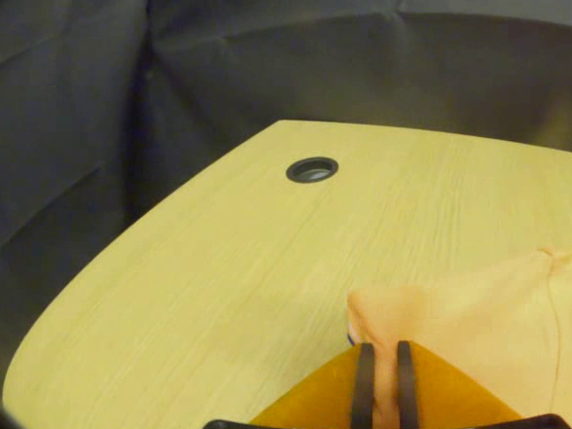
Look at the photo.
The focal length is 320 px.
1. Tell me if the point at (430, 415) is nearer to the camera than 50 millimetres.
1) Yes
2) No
2) No
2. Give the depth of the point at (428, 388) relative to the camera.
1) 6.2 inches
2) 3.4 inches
2) 3.4 inches
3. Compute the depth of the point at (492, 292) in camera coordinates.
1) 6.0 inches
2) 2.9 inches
1) 6.0 inches
